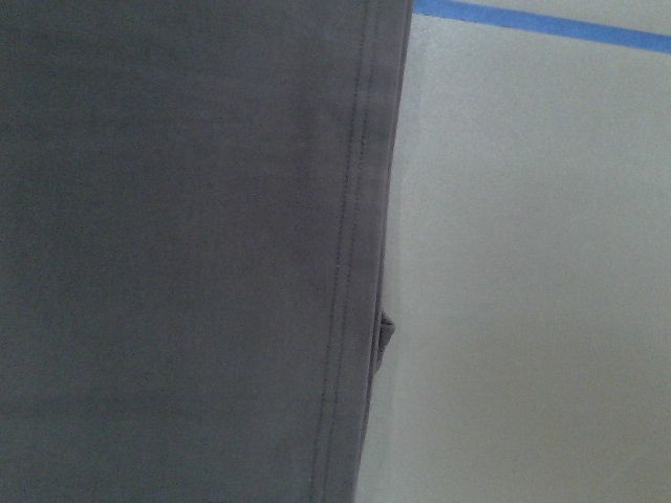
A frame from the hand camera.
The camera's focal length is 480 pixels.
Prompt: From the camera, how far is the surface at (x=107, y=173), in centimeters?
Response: Around 22.5 centimeters.

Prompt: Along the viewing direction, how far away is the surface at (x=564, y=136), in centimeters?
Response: I'd estimate 26.0 centimeters.

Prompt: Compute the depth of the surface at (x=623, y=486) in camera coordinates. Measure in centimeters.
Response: Roughly 25.8 centimeters.

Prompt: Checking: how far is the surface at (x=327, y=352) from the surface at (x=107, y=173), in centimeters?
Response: About 13.3 centimeters apart.

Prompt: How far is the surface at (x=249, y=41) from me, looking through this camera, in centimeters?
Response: Maybe 23.6 centimeters.

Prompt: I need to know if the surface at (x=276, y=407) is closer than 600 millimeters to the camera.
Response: Yep.

